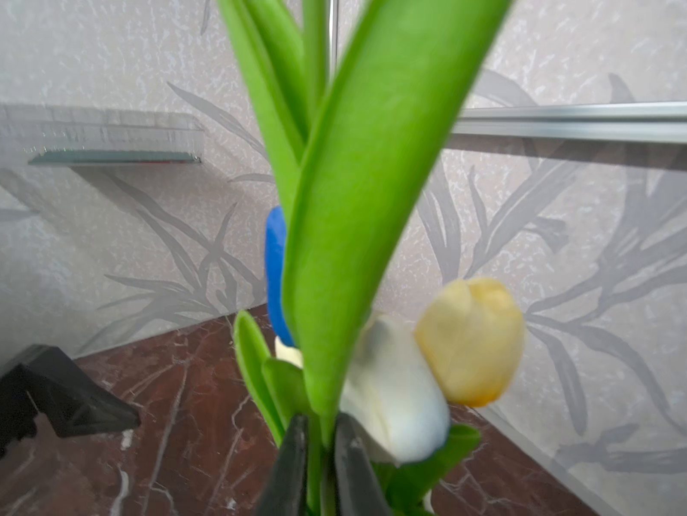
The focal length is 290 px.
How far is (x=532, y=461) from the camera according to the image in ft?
1.322

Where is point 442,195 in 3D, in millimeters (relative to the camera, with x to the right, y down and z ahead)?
(162, -97, 505)

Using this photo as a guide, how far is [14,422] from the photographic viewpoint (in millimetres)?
170

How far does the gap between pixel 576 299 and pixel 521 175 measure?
15.9 cm

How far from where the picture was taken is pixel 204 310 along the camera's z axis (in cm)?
69.9

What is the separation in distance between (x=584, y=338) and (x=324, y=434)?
1.368ft

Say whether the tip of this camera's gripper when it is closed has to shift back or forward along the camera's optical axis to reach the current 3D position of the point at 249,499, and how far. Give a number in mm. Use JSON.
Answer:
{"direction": "forward", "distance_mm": 236}

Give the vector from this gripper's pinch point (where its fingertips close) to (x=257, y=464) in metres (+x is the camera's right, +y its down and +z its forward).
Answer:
(-0.102, 0.199, 0.270)

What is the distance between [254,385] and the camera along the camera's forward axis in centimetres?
11.4

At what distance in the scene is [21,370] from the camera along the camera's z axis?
16.8 cm

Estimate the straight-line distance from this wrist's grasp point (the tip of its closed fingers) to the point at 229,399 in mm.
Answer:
426

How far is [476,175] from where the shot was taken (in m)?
0.451

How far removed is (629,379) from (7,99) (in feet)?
3.009

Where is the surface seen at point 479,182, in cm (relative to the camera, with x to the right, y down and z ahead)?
(19.8, -10.3, 44.9)

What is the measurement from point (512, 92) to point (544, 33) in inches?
2.29

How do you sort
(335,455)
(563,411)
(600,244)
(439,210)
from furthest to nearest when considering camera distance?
1. (439,210)
2. (563,411)
3. (600,244)
4. (335,455)

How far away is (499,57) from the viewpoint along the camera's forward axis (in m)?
0.398

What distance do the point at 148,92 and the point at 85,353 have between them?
20.66 inches

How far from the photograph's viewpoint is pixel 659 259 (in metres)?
0.318

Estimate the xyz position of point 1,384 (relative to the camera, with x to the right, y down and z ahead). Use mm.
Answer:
(-210, 73, 157)

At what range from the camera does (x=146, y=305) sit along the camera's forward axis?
61.8 cm

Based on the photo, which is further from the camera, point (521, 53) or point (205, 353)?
point (205, 353)

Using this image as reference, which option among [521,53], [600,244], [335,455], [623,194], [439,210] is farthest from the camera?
[439,210]

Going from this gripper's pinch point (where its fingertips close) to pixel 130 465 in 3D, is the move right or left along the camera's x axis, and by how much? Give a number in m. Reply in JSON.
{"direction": "left", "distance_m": 0.265}

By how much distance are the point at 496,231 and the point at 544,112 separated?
155mm

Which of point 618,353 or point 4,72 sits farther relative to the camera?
point 4,72

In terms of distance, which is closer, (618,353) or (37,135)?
(618,353)
